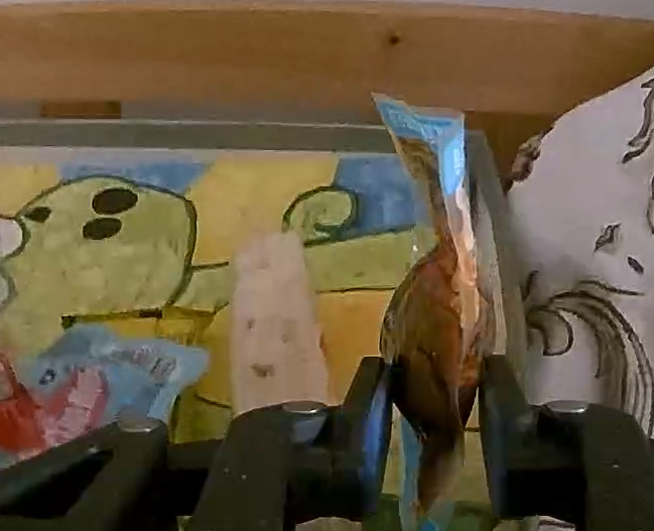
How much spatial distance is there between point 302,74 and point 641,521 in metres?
0.344

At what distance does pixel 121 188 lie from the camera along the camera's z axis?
1.250 ft

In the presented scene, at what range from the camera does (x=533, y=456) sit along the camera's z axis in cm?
9.2

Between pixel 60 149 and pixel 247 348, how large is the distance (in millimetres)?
226

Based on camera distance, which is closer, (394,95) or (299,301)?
(299,301)

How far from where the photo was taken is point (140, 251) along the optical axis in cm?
34.1

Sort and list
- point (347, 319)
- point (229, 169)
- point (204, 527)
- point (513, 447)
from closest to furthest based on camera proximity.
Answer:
point (204, 527) → point (513, 447) → point (347, 319) → point (229, 169)

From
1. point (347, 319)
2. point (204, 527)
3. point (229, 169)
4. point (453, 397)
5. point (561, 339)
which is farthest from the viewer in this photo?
point (229, 169)

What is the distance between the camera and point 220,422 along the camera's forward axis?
21.2 cm

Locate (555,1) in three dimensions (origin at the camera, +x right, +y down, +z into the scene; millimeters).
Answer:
(138, -161, 426)

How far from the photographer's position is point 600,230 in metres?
0.260

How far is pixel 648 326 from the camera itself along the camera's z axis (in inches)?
8.95

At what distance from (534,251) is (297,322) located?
3.87 inches

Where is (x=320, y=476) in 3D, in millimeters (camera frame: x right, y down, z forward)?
(-1, 26, 90)

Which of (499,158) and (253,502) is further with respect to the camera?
(499,158)

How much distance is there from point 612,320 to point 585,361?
0.64 inches

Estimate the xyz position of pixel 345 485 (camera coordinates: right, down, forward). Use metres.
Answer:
(0.002, 0.027, 0.090)

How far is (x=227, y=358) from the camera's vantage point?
23.3 cm

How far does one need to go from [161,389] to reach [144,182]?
0.182 metres

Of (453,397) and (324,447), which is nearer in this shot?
(324,447)

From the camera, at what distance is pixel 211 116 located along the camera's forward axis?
0.396 metres

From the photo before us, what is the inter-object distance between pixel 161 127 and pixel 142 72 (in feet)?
0.116

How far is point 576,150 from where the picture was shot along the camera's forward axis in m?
0.300
